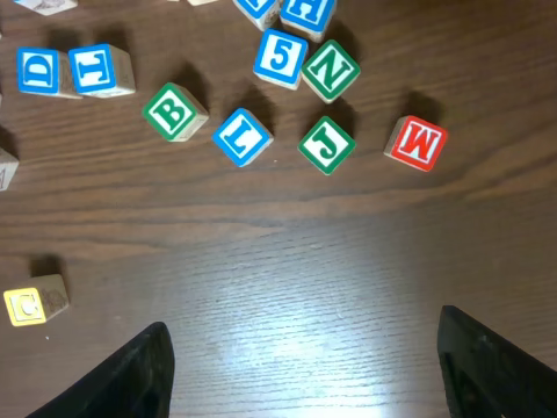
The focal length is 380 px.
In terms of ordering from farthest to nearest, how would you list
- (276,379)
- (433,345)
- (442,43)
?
(276,379)
(433,345)
(442,43)

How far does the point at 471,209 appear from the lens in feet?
0.931

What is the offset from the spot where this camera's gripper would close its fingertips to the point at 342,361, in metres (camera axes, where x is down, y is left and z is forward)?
(0.095, -0.051, 0.223)

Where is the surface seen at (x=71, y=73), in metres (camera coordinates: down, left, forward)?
(-0.099, 0.151, 0.278)

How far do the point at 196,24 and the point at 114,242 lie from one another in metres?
0.186

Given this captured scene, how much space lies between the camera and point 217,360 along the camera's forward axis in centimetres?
33.1

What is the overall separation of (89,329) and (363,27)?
1.107ft

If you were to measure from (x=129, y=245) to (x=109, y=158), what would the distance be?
73mm

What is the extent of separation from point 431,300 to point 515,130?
0.145 meters

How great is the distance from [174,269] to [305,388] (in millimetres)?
153

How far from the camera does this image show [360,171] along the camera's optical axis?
0.288 metres

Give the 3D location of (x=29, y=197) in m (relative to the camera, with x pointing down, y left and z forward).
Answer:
(-0.009, 0.208, 0.322)

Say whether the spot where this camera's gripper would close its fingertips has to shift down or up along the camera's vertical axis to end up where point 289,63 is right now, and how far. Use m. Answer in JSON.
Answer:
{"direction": "up", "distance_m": 0.131}

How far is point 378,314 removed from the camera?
0.307m

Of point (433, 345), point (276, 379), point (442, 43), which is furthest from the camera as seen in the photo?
point (276, 379)

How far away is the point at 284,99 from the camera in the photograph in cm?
28.5

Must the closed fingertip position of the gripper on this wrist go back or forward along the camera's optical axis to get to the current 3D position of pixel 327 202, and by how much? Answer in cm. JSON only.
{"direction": "forward", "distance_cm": 20.0}

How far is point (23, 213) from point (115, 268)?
9.0 centimetres

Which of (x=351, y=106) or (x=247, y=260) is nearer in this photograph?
(x=351, y=106)

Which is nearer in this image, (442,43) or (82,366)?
(442,43)

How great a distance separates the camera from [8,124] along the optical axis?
0.312 metres

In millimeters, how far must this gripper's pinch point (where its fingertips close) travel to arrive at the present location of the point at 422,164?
195

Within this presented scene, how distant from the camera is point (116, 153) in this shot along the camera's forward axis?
0.307 m

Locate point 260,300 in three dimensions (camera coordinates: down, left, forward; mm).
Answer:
(76, 15, 316)

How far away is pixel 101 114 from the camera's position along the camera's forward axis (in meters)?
0.302

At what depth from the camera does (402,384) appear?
316mm
